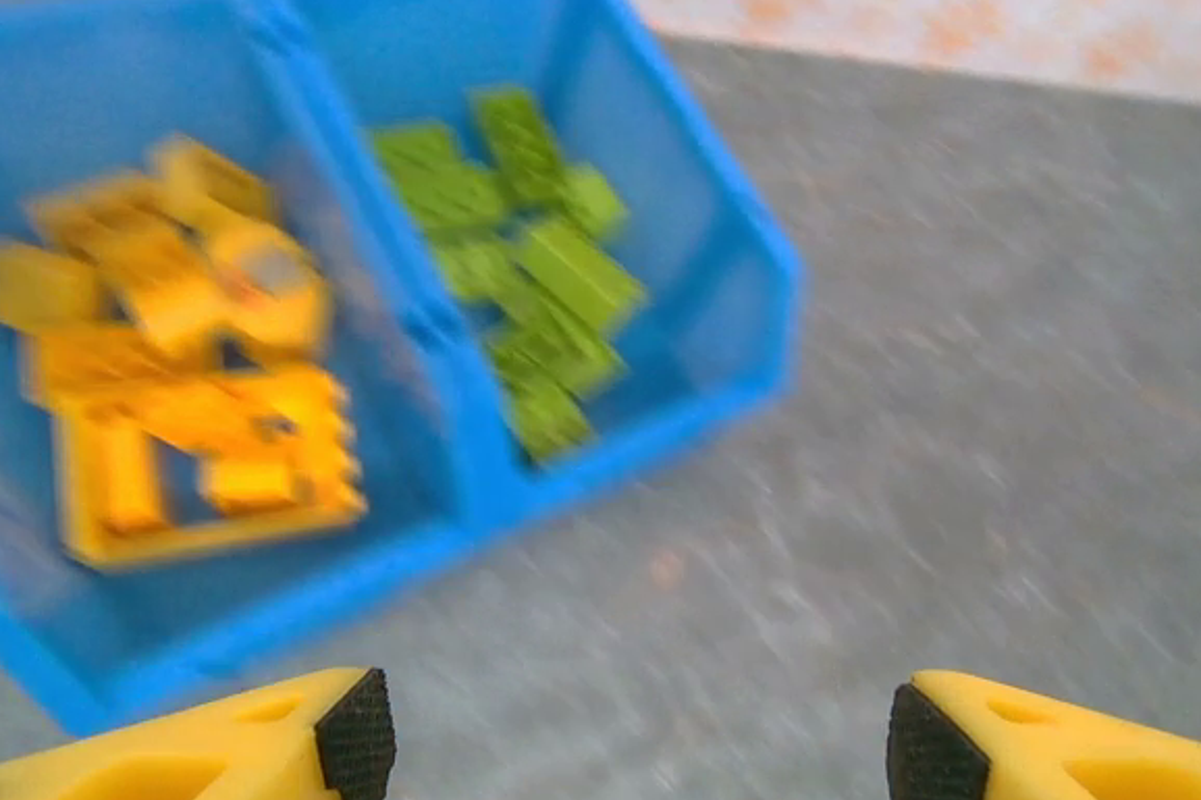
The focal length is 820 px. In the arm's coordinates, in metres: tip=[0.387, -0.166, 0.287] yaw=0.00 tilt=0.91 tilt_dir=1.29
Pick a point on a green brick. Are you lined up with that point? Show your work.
Green brick: at (526, 152)
Spot straight below the gripper: (429, 745)
Offset right in the picture ≈ 0.023 m
Offset up in the picture ≈ 0.289 m
Picture right, in the arm's axes = (cos(yaw), sin(yaw)) = (cos(0.00), sin(0.00)) = (1.000, 0.000)
Picture up, in the arm's axes = (-sin(yaw), cos(yaw)) = (0.000, 1.000)
Move = offset right × picture right + offset up × picture up = 0.023 × (1.000, 0.000) + 0.289 × (0.000, 1.000) = (0.023, 0.289) m
Goal = tip + move = (0.387, -0.166) + (0.023, 0.289) = (0.410, 0.123) m
Distance to move = √(0.023² + 0.289²) = 0.290 m
Lined up (within 0.02 m)? 0.290 ≥ 0.02, so no
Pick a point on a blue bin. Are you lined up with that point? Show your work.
Blue bin: at (277, 61)
Spot straight below the gripper: (429, 745)
Offset right in the picture ≈ -0.086 m
Offset up in the picture ≈ 0.236 m
Picture right, in the arm's axes = (cos(yaw), sin(yaw)) = (cos(0.00), sin(0.00)) = (1.000, 0.000)
Picture up, in the arm's axes = (-sin(yaw), cos(yaw)) = (0.000, 1.000)
Move = offset right × picture right + offset up × picture up = -0.086 × (1.000, 0.000) + 0.236 × (0.000, 1.000) = (-0.086, 0.236) m
Goal = tip + move = (0.387, -0.166) + (-0.086, 0.236) = (0.301, 0.070) m
Distance to move = √((-0.086)² + 0.236²) = 0.251 m
Lined up (within 0.02 m)? 0.251 ≥ 0.02, so no
